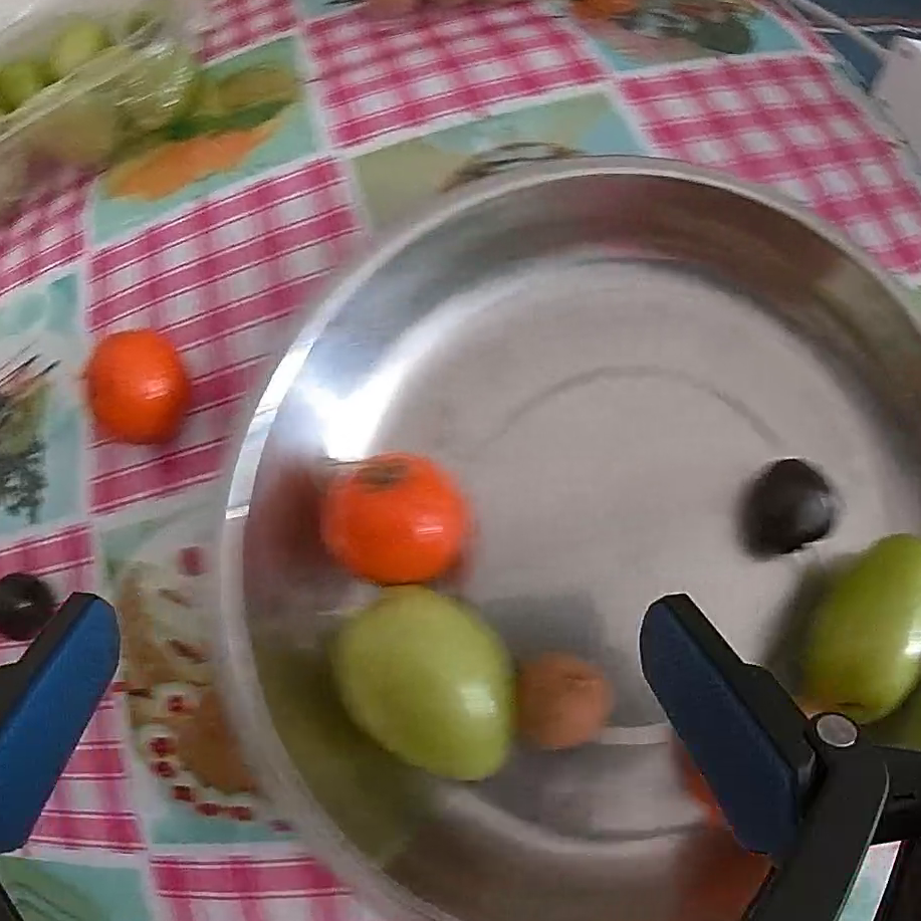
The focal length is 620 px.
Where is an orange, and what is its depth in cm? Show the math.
Pixel: (136, 378)
Edge pixels: (137, 329), (137, 443)
Span in the image = 443 - 329 = 114 px
Real span ≈ 3.7 cm
Depth = focal length * real span / span in the image = 620 * 3.7 / 114 = 20.1 cm
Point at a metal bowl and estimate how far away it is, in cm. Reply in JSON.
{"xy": [605, 341], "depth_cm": 18.6}
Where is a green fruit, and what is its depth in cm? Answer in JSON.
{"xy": [420, 672], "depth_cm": 13.5}
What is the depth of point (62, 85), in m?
0.23
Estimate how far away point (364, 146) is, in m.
0.23
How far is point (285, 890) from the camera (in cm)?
14.9
